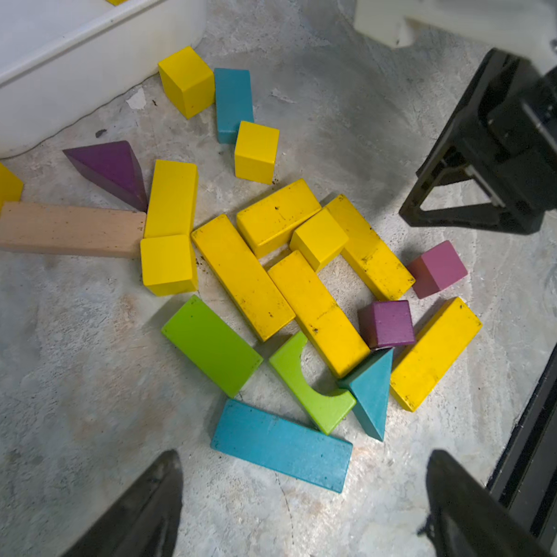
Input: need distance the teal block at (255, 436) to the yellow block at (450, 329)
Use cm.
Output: About 16.0 cm
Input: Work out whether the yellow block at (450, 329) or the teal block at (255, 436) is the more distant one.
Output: The yellow block
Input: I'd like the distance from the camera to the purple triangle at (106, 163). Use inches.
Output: About 8.3 in
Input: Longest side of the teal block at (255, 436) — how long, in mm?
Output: About 89 mm
